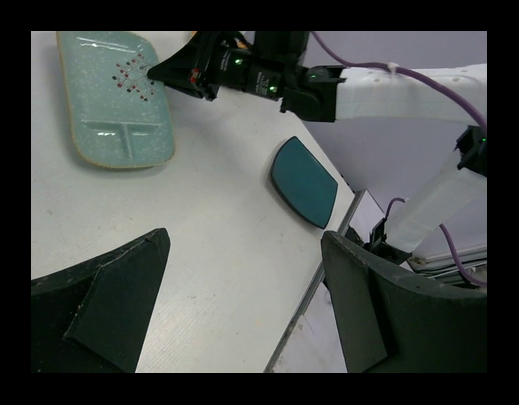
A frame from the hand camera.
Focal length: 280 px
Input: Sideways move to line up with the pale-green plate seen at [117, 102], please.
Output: Best guess: 7.5 in to the left.
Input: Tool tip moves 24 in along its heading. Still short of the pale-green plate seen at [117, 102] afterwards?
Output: No.
